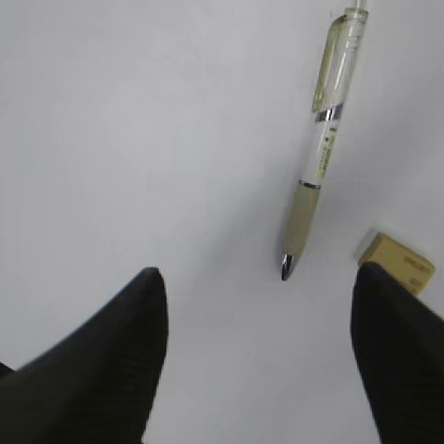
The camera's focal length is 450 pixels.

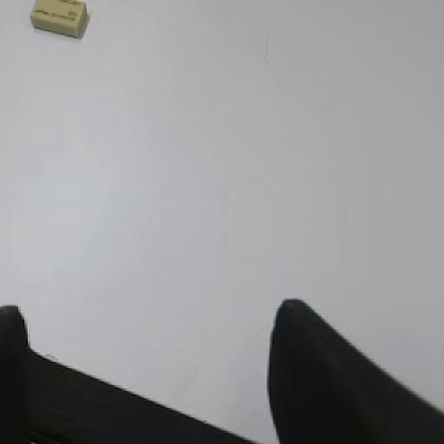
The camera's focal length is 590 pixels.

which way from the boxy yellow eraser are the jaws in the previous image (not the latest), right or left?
left
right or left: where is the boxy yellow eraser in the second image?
left
